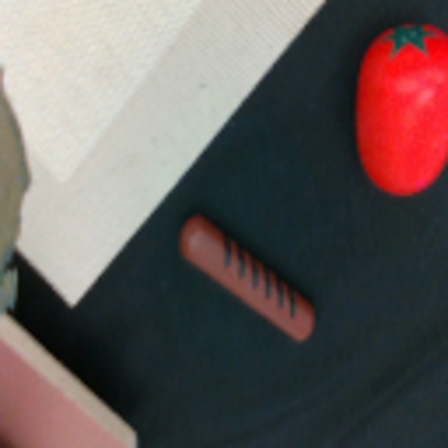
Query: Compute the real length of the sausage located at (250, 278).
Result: 11.4 centimetres
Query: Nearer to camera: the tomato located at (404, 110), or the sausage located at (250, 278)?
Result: the tomato
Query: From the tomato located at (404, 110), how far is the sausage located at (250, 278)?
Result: 12.2 centimetres
